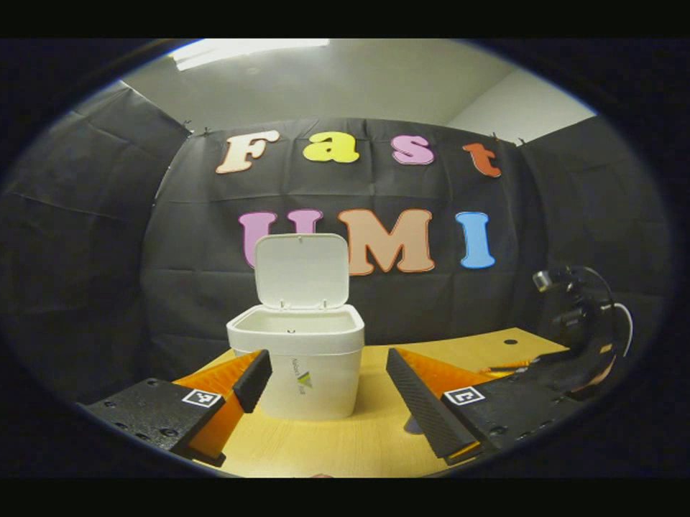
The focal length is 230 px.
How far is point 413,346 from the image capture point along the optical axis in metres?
0.78

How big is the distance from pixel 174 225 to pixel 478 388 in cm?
106.6

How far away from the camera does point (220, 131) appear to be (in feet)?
2.81

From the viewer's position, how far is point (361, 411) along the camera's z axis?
1.263 feet

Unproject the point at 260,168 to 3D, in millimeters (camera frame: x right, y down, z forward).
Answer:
(-347, -431, 831)

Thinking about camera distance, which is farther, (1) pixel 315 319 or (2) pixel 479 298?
(2) pixel 479 298

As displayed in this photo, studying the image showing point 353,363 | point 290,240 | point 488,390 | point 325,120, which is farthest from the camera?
point 325,120

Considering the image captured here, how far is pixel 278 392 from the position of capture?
0.30 m

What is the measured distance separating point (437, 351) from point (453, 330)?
0.17 metres

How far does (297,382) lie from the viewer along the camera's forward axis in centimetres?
29.2

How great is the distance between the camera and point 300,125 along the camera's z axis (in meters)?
0.88

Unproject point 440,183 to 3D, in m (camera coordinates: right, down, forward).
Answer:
(0.401, -0.351, 0.832)

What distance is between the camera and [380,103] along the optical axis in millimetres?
1356

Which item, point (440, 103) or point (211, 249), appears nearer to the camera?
point (211, 249)

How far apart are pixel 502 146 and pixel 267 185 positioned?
1178 millimetres

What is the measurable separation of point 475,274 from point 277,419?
2.788 ft

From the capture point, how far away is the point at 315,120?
896mm

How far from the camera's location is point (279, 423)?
319mm

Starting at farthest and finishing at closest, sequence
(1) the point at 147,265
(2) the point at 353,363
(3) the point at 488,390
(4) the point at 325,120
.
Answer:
(4) the point at 325,120 > (1) the point at 147,265 > (2) the point at 353,363 > (3) the point at 488,390

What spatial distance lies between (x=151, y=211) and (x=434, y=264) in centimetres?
124.4

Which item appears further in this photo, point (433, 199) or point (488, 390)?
point (433, 199)

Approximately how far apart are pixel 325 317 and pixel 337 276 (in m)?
0.10

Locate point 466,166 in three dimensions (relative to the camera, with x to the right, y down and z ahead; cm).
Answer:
(55.1, -46.5, 82.9)
